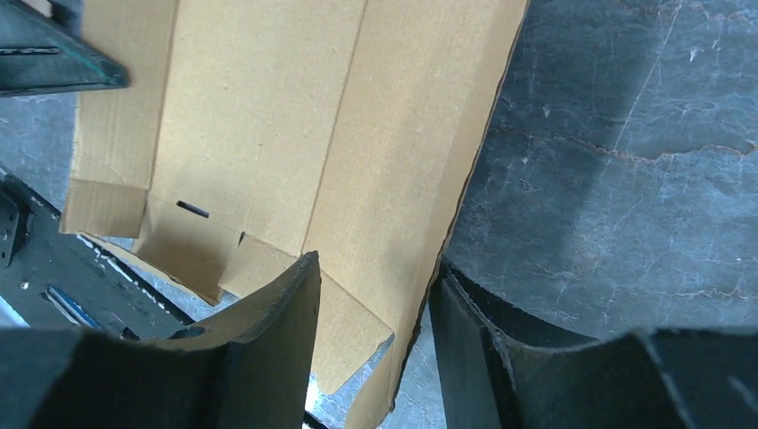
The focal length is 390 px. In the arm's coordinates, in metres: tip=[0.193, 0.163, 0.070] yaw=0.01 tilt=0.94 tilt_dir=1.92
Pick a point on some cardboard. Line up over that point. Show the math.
Cardboard: at (282, 145)
Going straight down, the gripper lands at: (418, 245)
Offset right in the image ≈ -0.088 m
Offset up in the image ≈ 0.058 m
Image right, in the arm's axes = (cos(yaw), sin(yaw)) = (cos(0.01), sin(0.01)) = (1.000, 0.010)
Image up, in the arm's axes = (-sin(yaw), cos(yaw)) = (-0.010, 1.000)
Move = offset right × image right + offset up × image up = -0.088 × (1.000, 0.010) + 0.058 × (-0.010, 1.000) = (-0.089, 0.057) m
Goal = tip + move = (0.193, 0.163) + (-0.089, 0.057) = (0.104, 0.220) m
Distance to move = √((-0.089)² + 0.057²) = 0.106 m
Lined up already (within 0.02 m)? 0.106 ≥ 0.02, so no
